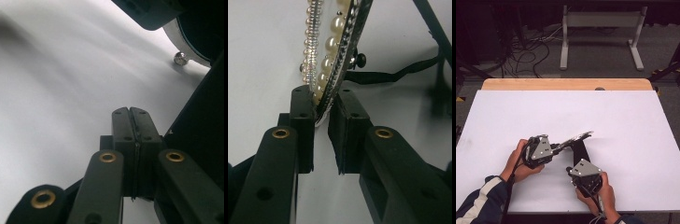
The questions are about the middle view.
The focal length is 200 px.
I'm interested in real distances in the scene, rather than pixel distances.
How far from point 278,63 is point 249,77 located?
0.112 ft

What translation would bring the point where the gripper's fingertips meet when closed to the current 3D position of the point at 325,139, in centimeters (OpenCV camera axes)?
(0.2, 2.5, 4.4)

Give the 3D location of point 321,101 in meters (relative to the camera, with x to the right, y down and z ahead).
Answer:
(-0.009, -0.005, 0.095)

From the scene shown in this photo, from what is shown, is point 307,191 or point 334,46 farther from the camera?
point 307,191

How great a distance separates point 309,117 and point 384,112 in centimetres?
8.6

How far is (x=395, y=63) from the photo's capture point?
0.18 m

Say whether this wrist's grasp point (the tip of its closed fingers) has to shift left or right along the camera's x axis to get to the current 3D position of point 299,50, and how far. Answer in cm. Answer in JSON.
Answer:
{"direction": "left", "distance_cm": 3.1}

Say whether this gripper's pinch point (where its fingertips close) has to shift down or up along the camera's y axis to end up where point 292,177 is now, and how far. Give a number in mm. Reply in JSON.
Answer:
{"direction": "down", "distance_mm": 23}

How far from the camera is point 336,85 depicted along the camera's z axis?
8.9 centimetres

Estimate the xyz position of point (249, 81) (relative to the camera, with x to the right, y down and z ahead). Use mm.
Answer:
(-93, -32, 199)

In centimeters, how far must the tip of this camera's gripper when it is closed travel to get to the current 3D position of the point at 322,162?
5.3

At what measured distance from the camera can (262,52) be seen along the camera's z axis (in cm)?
22.2

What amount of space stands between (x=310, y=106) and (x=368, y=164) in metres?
0.04

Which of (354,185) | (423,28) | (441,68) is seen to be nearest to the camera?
(354,185)

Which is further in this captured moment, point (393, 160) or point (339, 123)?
point (339, 123)

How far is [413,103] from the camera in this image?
0.16 metres

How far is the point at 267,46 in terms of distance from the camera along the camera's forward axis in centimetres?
22.7

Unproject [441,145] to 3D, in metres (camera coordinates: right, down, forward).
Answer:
(0.062, 0.021, 0.138)

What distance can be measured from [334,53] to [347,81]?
97 millimetres

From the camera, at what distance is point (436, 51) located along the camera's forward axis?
0.18m

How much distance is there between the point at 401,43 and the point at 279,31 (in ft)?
0.46

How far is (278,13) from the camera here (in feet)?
0.86

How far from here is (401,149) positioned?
7.2 cm

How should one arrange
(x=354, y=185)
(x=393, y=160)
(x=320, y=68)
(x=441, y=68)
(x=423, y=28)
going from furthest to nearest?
(x=423, y=28) > (x=441, y=68) > (x=354, y=185) > (x=320, y=68) > (x=393, y=160)

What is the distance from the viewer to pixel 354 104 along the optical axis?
3.83 inches

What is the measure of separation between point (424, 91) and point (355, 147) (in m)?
0.10
